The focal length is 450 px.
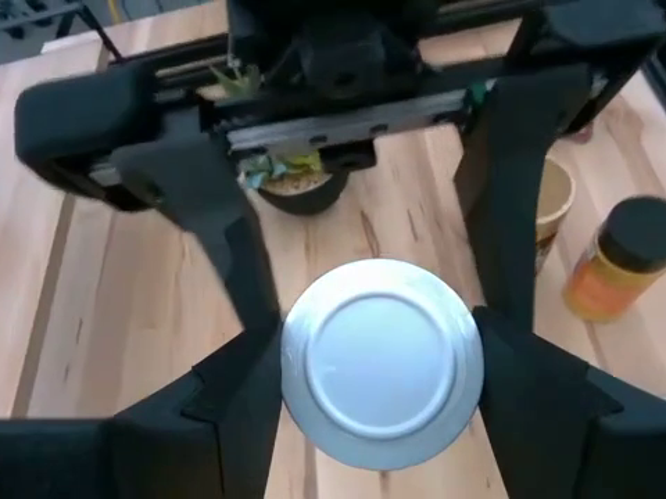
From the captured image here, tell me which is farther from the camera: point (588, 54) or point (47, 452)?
point (588, 54)

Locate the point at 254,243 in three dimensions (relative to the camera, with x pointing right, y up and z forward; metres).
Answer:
(-0.023, 0.002, 0.131)

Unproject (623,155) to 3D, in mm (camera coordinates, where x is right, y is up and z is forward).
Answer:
(273, 88, 415)

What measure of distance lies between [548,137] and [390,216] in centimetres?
30.7

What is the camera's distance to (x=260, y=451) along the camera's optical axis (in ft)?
0.26

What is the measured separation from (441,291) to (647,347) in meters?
0.32

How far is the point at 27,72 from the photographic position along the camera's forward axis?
40.7cm

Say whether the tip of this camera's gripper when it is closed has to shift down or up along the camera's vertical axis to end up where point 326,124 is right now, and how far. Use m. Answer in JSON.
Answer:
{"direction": "up", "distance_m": 0.061}

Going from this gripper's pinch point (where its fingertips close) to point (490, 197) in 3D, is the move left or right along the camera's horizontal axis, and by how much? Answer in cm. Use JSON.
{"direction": "right", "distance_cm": 3.4}

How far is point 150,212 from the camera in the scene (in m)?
0.50

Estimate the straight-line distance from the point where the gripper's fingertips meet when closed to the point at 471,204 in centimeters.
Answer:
6.4

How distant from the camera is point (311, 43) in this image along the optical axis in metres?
0.13

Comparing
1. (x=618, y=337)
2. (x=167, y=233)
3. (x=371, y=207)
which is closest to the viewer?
(x=618, y=337)

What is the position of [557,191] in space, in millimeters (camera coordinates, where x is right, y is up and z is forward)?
(147, 38, 293)

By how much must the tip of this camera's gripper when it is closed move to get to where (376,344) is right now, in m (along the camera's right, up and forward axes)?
(-0.002, 0.000, -0.013)

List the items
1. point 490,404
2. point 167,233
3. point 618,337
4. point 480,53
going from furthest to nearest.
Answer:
point 480,53 → point 167,233 → point 618,337 → point 490,404

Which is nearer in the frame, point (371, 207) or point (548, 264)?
point (548, 264)

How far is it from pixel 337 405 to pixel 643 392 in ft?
0.18

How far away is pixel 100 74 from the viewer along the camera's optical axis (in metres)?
0.13

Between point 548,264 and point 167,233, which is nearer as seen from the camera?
point 548,264

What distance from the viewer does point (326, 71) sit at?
0.424 feet

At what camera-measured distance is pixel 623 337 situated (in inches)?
13.36

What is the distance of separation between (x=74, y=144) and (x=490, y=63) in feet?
0.42

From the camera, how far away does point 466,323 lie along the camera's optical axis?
96 mm

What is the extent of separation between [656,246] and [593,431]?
0.831ft

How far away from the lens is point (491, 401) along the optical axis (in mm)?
88

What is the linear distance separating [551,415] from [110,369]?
0.43 m
